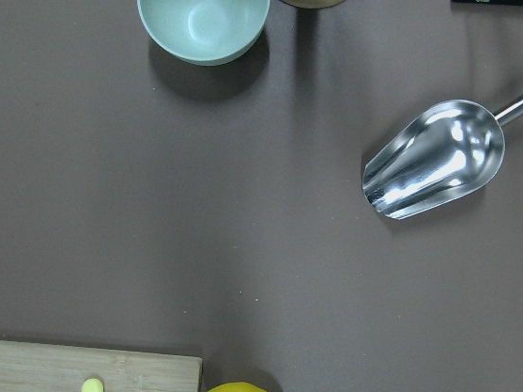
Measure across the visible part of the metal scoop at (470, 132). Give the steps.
True span ≈ 8.8 cm
Edge pixels: (454, 99), (492, 176)
Span in pixels = √((492 − 454)² + (176 − 99)²) = 86 px
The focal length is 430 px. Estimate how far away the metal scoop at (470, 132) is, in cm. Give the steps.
Depth = focal length × true span / span in pixels = 430 × 8.8 / 86 = 44.0 cm
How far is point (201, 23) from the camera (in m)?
0.486
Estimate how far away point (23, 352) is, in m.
0.459
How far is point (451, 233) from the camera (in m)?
0.481
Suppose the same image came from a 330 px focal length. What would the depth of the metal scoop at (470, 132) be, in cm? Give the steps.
Depth = focal length × true span / span in pixels = 330 × 8.8 / 86 = 33.8 cm
